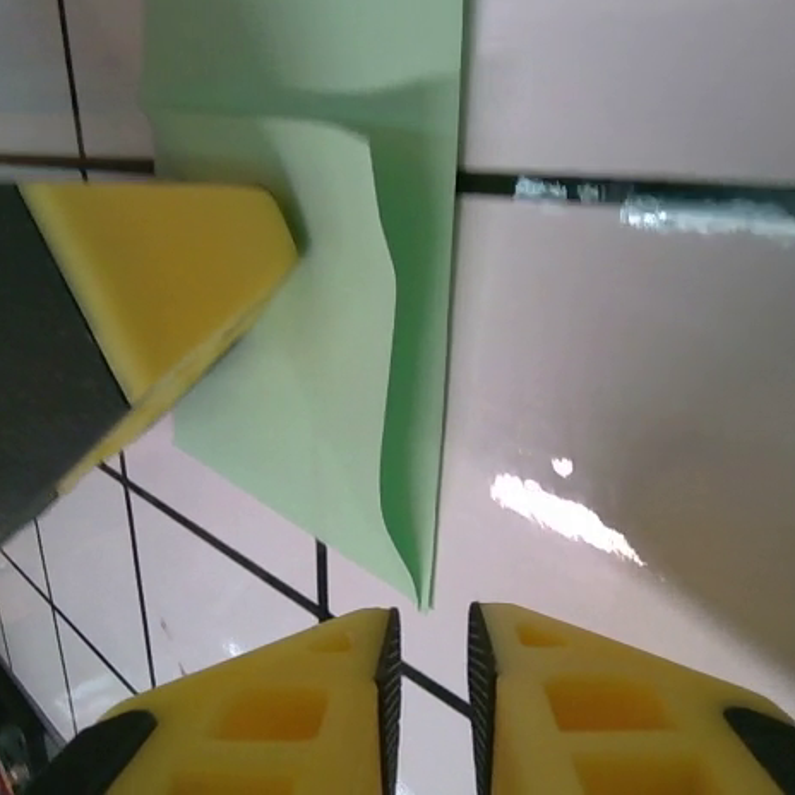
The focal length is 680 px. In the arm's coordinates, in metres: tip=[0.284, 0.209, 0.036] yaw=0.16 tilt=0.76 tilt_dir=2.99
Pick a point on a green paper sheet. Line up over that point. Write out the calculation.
Green paper sheet: pixel (305, 84)
Going straight down, the gripper lands at: (544, 565)
Offset right in the picture ≈ -0.051 m
Offset up in the picture ≈ 0.080 m
Picture right, in the arm's axes = (cos(yaw), sin(yaw)) = (cos(0.16), sin(0.16)) = (0.987, 0.159)
Picture up, in the arm's axes = (-sin(yaw), cos(yaw)) = (-0.159, 0.987)
Move = offset right × picture right + offset up × picture up = -0.051 × (0.987, 0.159) + 0.080 × (-0.159, 0.987) = (-0.063, 0.071) m
New position = tip + move = (0.284, 0.209) + (-0.063, 0.071) = (0.221, 0.280) m
Distance to move = √((-0.063)² + 0.071²) = 0.095 m
Lined up before moving (within 0.02 m)? 0.095 ≥ 0.02, so no
